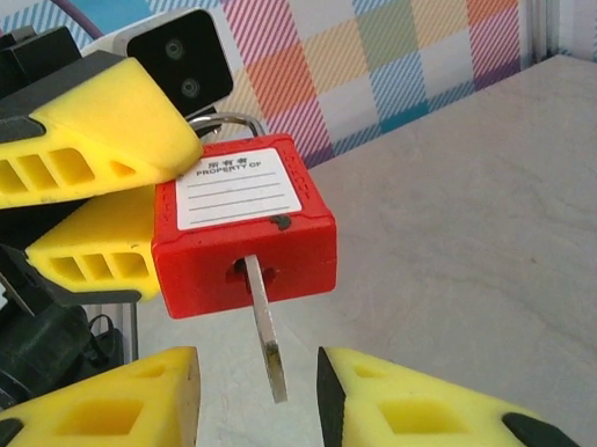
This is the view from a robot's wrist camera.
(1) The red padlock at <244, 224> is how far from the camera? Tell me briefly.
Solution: 3.8 in, roughly.
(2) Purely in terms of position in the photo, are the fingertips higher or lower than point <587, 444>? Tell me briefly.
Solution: In the photo, the fingertips appear higher than point <587, 444>.
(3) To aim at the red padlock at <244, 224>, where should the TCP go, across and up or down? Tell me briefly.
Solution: Roughly 0.1 in to the left and 1.0 in up.
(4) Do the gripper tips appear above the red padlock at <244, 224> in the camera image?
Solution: No.
